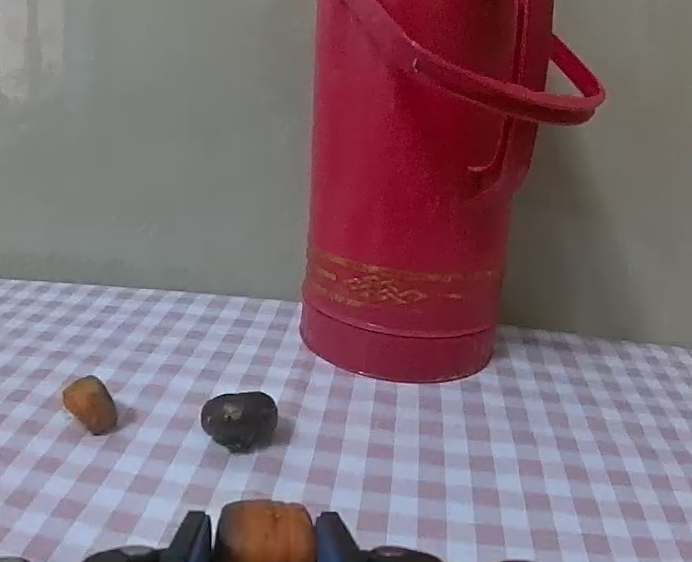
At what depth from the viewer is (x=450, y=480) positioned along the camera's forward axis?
301 mm

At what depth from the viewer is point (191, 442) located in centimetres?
31.4

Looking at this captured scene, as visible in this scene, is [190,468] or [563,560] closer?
[563,560]

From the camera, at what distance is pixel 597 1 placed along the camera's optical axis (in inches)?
17.21

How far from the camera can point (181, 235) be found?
1.784ft

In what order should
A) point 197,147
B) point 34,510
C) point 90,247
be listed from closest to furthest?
point 34,510 < point 197,147 < point 90,247

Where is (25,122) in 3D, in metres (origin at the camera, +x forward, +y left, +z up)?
(0.521, 0.312, 0.173)

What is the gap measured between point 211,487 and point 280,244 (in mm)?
291

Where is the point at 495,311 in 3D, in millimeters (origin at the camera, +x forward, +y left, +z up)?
(424, -109, -20)

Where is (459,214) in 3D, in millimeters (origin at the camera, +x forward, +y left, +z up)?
(370, -72, 43)

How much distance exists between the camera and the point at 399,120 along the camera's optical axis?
350 mm

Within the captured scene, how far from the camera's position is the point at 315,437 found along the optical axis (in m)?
0.33

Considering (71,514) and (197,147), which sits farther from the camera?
(197,147)

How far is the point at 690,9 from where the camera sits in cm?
42.5

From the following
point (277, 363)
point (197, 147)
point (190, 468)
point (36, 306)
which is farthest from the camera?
point (197, 147)

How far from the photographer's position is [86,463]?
0.935 feet

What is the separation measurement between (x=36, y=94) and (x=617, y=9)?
21.30 inches

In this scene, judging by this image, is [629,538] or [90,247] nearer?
[629,538]

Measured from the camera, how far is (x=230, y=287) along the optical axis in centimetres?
55.5

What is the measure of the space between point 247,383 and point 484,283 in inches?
6.83

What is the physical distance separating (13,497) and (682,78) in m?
0.59

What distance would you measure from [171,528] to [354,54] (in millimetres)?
290

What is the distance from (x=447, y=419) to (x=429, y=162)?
0.517 ft
